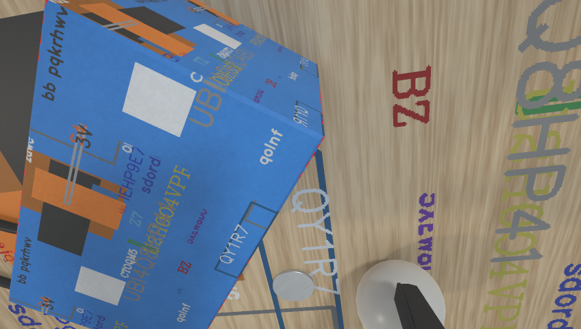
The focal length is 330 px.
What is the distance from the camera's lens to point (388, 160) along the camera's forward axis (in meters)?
0.144

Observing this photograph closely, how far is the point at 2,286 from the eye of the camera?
7.37 inches

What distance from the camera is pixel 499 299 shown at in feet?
0.590

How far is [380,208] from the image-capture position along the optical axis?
15.6 cm

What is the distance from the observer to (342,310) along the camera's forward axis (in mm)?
190

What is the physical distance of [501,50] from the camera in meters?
0.120

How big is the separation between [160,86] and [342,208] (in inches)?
4.44

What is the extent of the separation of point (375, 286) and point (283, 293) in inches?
2.23

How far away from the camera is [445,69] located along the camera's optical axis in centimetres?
12.5

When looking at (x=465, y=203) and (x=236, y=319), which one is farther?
(x=236, y=319)

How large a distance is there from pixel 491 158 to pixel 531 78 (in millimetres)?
34

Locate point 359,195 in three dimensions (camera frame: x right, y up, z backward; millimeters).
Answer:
(32, -14, -153)

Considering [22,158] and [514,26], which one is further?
[22,158]

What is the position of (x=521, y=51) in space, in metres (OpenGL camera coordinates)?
(0.083, 0.041, -0.120)

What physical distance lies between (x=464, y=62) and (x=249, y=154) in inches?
3.88

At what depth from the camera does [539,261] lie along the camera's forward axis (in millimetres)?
166
